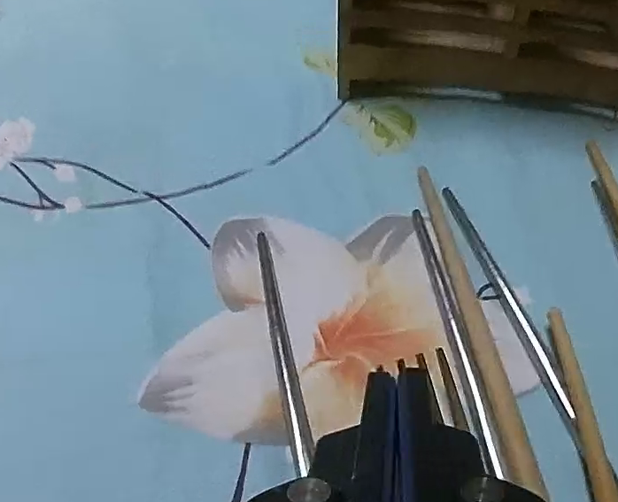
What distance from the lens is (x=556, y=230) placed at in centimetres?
17.7

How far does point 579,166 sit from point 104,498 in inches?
7.96

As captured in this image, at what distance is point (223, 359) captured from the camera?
0.153 m

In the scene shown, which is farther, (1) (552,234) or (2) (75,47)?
(2) (75,47)

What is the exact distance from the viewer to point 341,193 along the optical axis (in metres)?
0.188

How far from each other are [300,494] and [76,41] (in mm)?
254

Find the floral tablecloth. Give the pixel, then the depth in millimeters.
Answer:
(80, 92), 225 millimeters

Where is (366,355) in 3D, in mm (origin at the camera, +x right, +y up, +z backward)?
(16, -30, -153)

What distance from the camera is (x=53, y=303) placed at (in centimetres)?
16.4

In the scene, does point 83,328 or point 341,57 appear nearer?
point 83,328

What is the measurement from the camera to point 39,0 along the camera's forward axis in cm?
28.2

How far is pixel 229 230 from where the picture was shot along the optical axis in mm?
179

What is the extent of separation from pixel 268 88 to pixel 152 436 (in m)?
0.145

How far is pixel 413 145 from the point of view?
0.201m

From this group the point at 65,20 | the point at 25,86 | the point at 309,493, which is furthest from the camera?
the point at 65,20

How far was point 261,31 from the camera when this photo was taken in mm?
248

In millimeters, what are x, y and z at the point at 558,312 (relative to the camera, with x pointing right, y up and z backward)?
(76, -19, -156)

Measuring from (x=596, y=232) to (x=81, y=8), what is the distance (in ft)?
0.936
